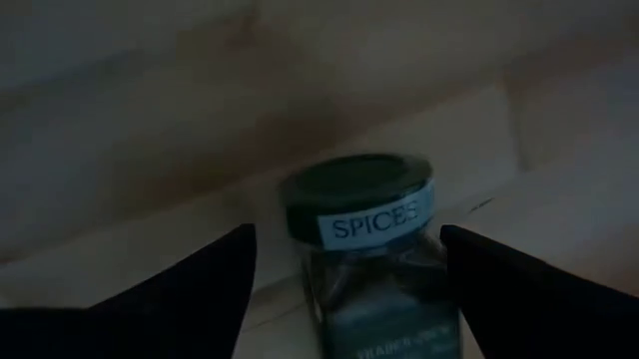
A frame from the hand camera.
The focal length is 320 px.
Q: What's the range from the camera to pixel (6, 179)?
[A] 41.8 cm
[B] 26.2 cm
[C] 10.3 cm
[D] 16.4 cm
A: C
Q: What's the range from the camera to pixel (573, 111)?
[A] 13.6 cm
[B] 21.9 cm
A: A
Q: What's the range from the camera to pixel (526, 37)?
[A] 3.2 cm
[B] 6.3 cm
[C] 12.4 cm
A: C
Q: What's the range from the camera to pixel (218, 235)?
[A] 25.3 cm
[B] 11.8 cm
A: B
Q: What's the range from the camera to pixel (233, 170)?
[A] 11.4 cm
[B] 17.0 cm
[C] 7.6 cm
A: A
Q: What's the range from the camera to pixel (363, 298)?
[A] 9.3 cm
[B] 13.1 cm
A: A
